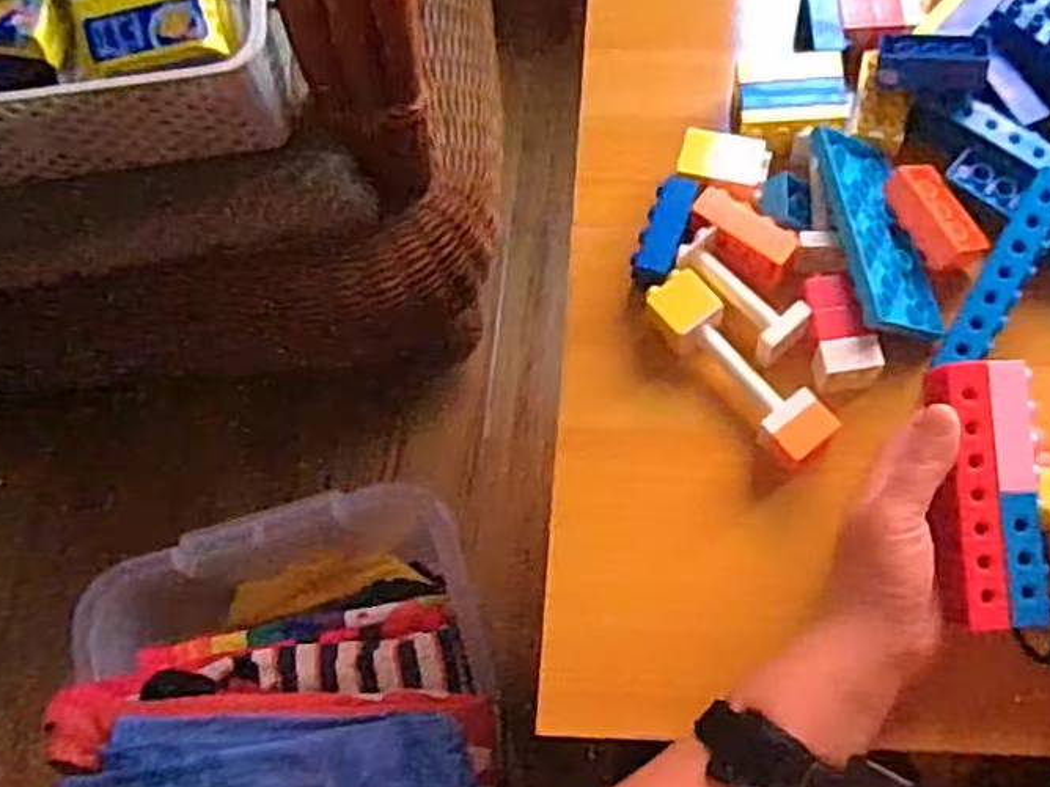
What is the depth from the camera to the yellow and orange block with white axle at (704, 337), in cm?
53.3
